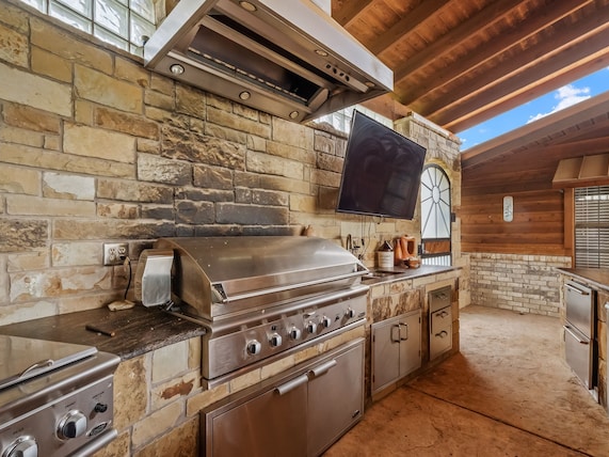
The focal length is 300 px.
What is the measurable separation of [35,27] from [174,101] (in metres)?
0.61

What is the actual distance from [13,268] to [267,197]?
140 cm

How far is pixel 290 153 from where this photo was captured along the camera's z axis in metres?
2.42

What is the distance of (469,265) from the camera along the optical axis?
553 cm

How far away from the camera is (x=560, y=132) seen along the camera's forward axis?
13.6 feet

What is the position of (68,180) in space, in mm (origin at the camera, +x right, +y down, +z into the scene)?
(-1088, -220, 1425)

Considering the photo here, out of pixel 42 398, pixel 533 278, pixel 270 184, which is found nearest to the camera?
pixel 42 398

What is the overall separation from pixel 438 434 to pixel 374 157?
2.16 metres

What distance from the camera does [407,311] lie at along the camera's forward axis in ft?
8.01

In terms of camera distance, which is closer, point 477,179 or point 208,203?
point 208,203

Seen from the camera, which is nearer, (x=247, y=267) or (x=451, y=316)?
(x=247, y=267)

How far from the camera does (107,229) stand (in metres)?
1.54

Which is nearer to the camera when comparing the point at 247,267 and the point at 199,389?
the point at 199,389

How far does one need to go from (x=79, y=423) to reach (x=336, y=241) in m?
2.24

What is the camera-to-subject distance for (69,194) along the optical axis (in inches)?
56.3

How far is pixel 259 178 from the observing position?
2.20m

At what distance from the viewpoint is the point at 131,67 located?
161cm

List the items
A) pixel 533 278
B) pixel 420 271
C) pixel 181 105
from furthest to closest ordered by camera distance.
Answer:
pixel 533 278
pixel 420 271
pixel 181 105

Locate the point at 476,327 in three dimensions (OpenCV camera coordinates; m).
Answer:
(2.42, 1.39, 4.09)

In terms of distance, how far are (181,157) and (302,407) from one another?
1.55 metres

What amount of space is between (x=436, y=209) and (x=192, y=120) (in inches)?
147

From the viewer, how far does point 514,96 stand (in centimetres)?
396

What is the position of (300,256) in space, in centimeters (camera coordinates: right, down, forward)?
(-2, 17, 180)
